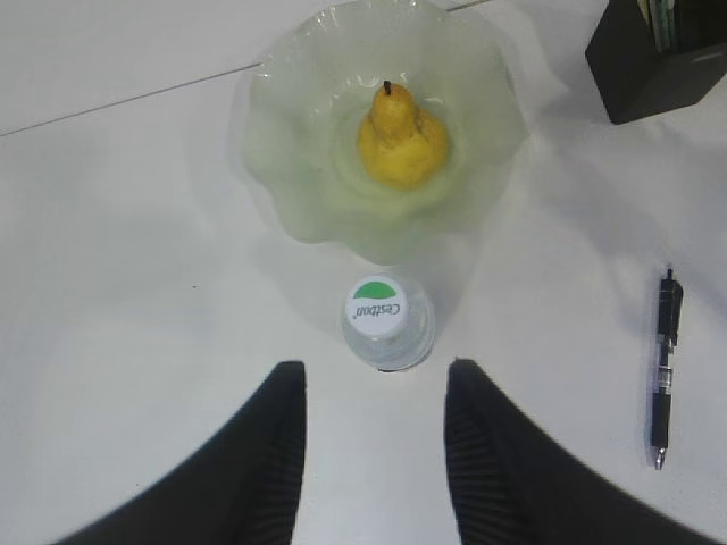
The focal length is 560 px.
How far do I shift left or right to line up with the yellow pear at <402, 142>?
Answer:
2.4cm right
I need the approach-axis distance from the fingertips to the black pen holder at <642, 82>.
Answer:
around 32.3cm
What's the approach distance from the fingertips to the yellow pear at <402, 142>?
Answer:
around 31.6cm
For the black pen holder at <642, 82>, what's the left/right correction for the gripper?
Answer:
19.6cm right
